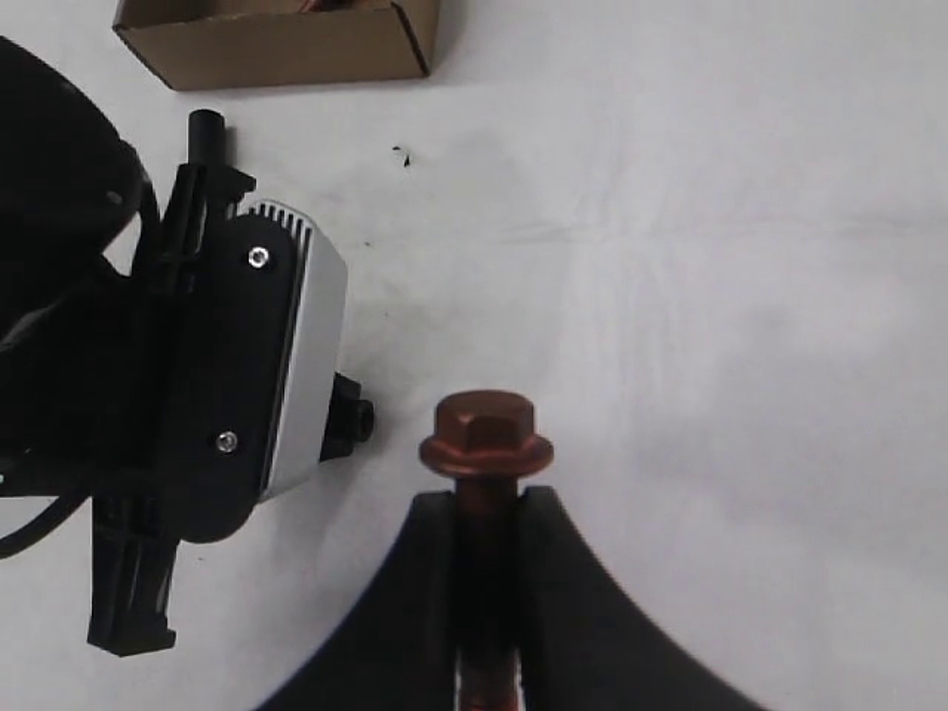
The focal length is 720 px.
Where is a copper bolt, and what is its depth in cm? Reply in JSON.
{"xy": [485, 445], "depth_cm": 10.0}
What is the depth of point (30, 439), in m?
0.168
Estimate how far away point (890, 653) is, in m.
0.258
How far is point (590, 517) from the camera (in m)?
0.292
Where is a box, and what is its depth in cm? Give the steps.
Location: (196, 43)
Endpoints: (126, 45), (433, 45)
Apparent span = 433 - 126 = 307 px
Physical span ~ 15.4 cm
Depth = focal length * physical span / apparent span = 720 * 15.4 / 307 = 36.1 cm
